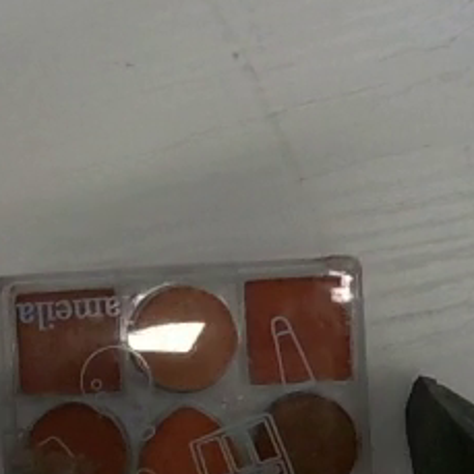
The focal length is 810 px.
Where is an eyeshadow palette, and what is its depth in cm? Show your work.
Pixel: (187, 456)
Edge pixels: (8, 473), (367, 454)
Size in pixels = √((367 − 8)² + (473 − 454)²) = 360 px
Actual size ≈ 6.6 cm
Depth = focal length × actual size / size in pixels = 810 × 6.6 / 360 = 14.8 cm
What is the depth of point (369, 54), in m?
0.148
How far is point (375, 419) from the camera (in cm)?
15.0
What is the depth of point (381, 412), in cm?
14.9
